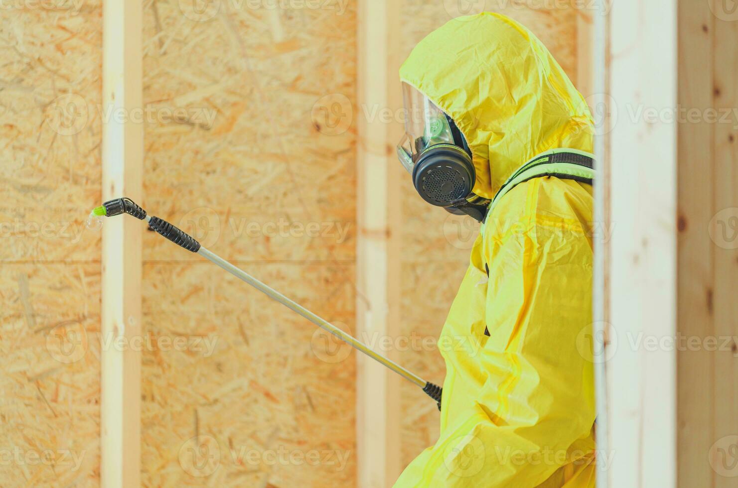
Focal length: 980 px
What's the real length of the black hose connector at (174,234), longest dimension? 10 centimetres
Which has the lower depth value, the spray wand at (265,289) or the full face gas mask at (438,158)? the full face gas mask
Ignore everything else; how wide is the black hose connector at (174,234)? 2 centimetres
The full face gas mask at (438,158): how long? 25 centimetres
